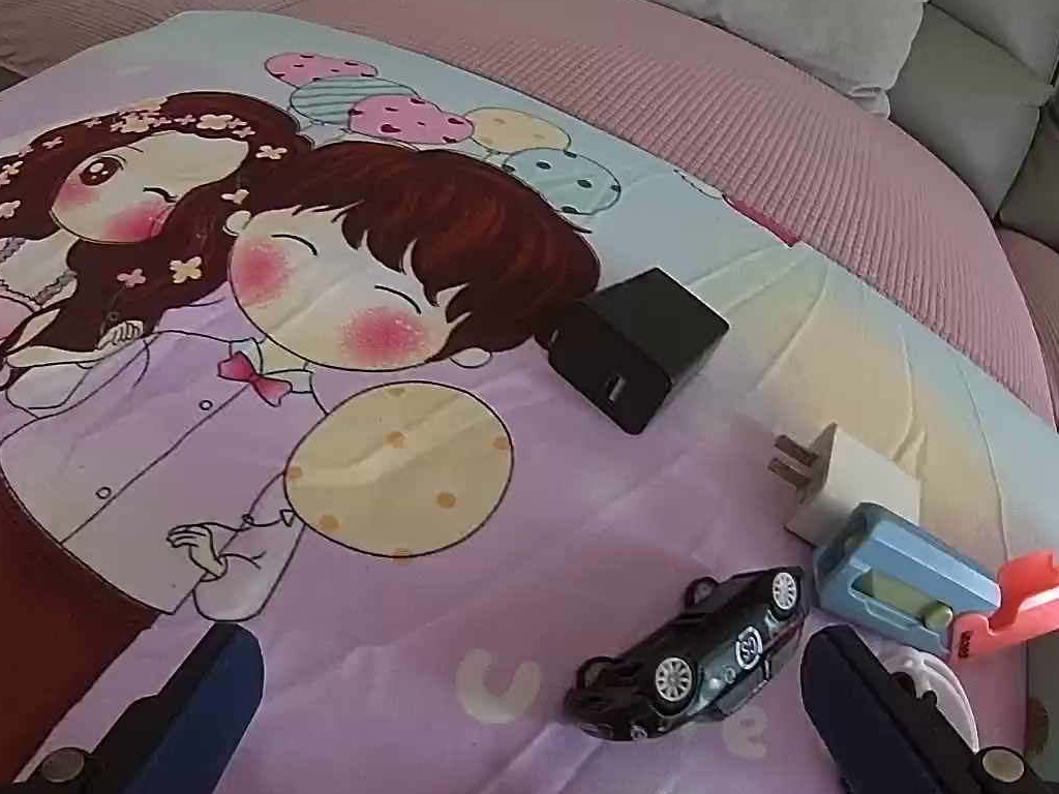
Sweeping across the picture rightward, which of the white plug adapter or the black square charger block at x=636, y=348 gets touched first?
=> the black square charger block
If a scanner bar swept this photo starting at its right side, which would it pass over sooner, the black square charger block at x=636, y=348 or the white plug adapter?
=> the white plug adapter
